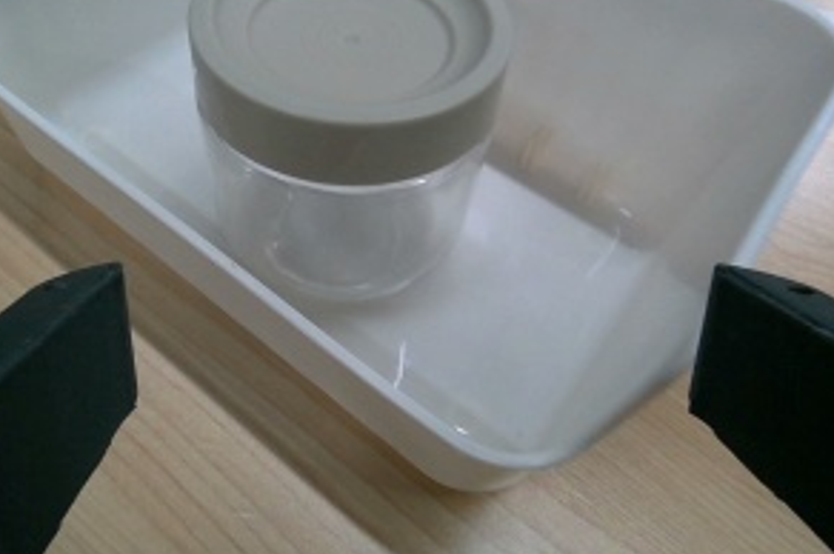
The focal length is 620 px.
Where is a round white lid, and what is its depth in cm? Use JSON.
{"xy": [349, 32], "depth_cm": 15.6}
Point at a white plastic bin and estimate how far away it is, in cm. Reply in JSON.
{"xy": [678, 84], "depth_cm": 19.3}
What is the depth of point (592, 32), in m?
0.202
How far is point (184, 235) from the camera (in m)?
0.157
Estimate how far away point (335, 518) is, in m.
0.169
